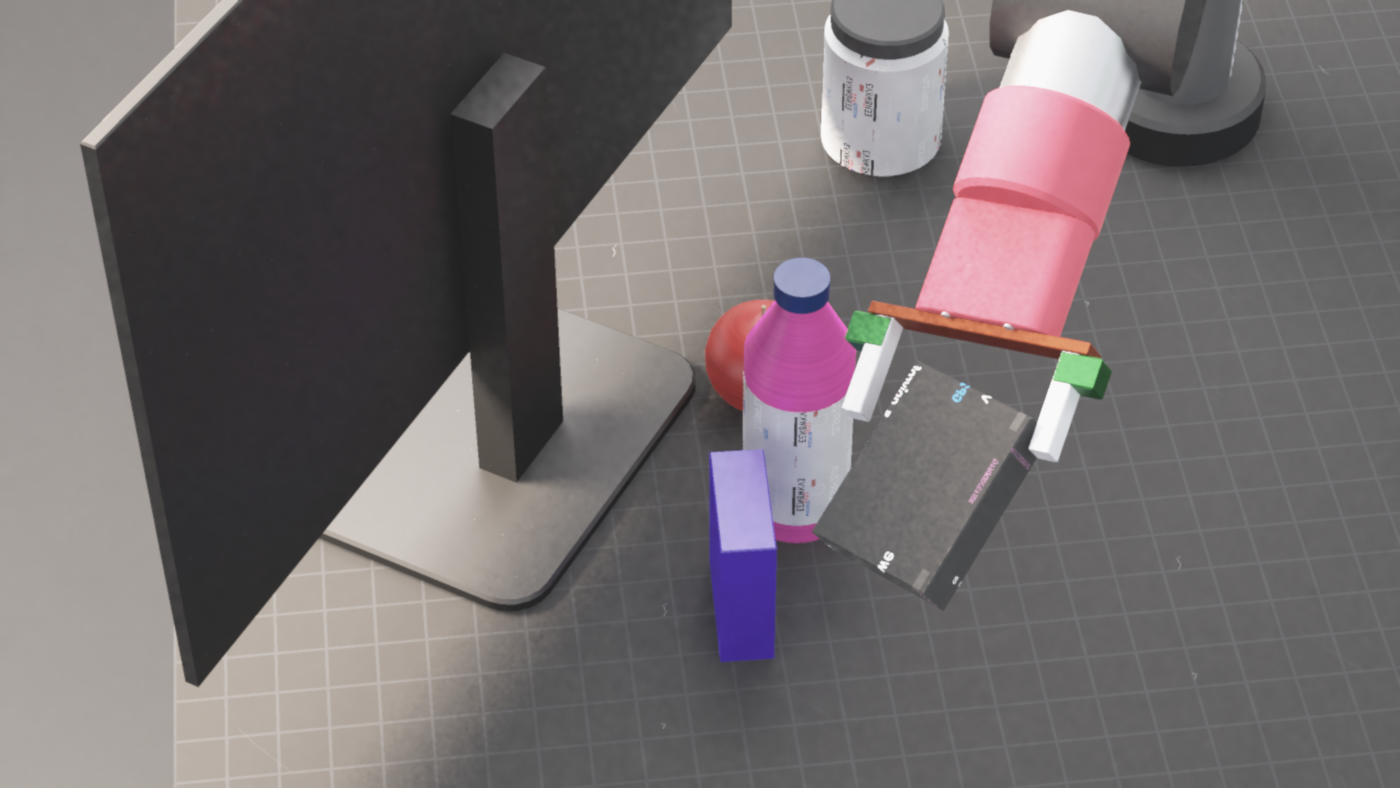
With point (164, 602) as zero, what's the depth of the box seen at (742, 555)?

Approx. -1.14 metres.

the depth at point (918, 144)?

Approx. 1.97 metres.

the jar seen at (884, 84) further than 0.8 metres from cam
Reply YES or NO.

YES.

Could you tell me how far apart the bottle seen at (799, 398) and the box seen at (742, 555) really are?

Approx. 0.10 metres.

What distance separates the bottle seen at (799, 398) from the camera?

Approx. 1.68 metres.

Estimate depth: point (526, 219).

Approx. 1.67 metres.

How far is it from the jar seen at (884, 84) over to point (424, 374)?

Approx. 0.40 metres.

